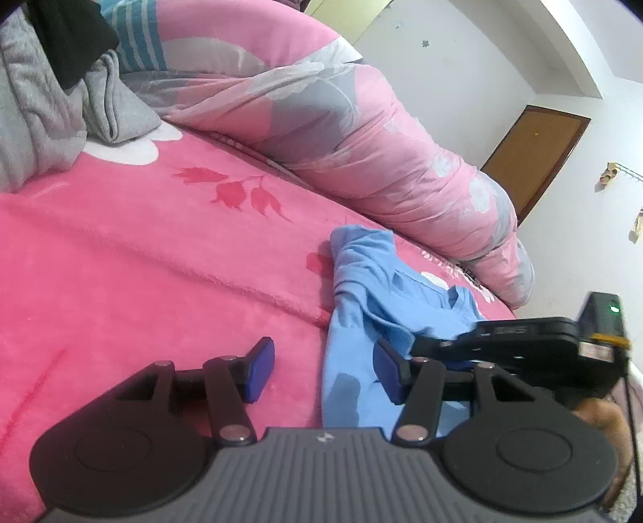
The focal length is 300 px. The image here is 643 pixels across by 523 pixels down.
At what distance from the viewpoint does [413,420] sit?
0.215 feet

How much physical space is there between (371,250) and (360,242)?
14mm

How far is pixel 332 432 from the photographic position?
2.46 inches

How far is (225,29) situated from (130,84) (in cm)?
16.6

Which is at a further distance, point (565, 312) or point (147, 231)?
point (565, 312)

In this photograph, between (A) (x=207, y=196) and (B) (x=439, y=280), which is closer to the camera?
(A) (x=207, y=196)

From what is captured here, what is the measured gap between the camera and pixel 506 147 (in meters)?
2.182

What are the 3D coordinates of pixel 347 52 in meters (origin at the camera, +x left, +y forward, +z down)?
(-0.042, 0.416, -0.384)

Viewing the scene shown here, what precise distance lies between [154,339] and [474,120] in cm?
290.8

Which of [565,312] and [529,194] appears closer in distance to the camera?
[565,312]

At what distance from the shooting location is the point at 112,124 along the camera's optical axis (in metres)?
0.211

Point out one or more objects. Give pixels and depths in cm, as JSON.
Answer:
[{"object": "light blue T-shirt", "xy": [374, 290], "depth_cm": 23.0}, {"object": "pink bed cover", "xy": [141, 262], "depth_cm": 15.0}, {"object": "brown door", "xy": [535, 157], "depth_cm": 183.8}]

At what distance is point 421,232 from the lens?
599 mm

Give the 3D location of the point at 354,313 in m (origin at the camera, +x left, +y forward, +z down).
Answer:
(-0.021, 0.203, 0.026)

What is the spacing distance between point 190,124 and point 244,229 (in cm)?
24.8

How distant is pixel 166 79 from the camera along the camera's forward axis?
33.2cm

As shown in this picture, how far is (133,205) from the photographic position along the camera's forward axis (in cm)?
18.3

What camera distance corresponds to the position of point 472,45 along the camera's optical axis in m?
1.821
